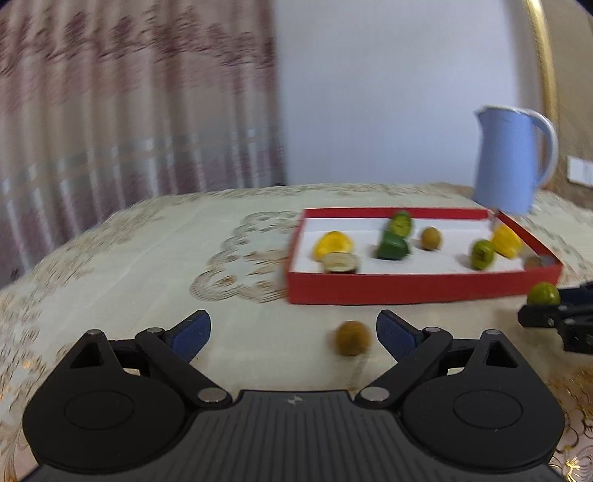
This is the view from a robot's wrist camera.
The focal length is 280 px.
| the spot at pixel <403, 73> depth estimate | 101.9 centimeters |
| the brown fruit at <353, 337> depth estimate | 18.3 centimeters |
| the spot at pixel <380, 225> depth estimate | 39.5 centimeters |
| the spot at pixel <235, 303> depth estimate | 25.9 centimeters |
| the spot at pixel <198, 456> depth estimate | 3.9 centimeters |
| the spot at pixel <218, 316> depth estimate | 24.2 centimeters |
